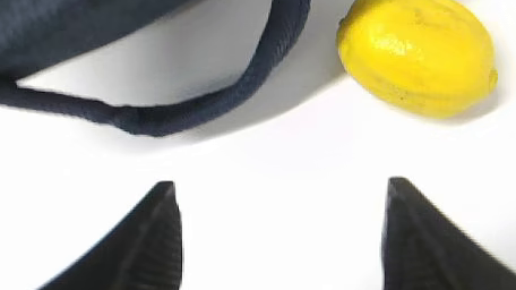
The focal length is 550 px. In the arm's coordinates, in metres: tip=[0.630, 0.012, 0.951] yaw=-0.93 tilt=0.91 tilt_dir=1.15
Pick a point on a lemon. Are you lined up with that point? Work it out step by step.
Lemon: pixel (416, 50)
Spot straight below the gripper: (467, 256)
Error right in the picture ≈ -0.002 m
Error up in the picture ≈ 0.088 m
Picture right, in the arm's axes = (cos(yaw), sin(yaw)) = (cos(-0.93), sin(-0.93)) = (0.598, -0.802)
Picture up, in the arm's axes = (-sin(yaw), cos(yaw)) = (0.802, 0.598)
Move = error right · picture right + error up · picture up = -0.002 · (0.598, -0.802) + 0.088 · (0.802, 0.598) = (0.069, 0.054) m
New position = tip + move = (0.630, 0.012) + (0.069, 0.054) = (0.699, 0.066) m
Distance to move = √(0.069² + 0.054²) = 0.088 m
Lined up (within 0.02 m)? 0.088 ≥ 0.02, so no
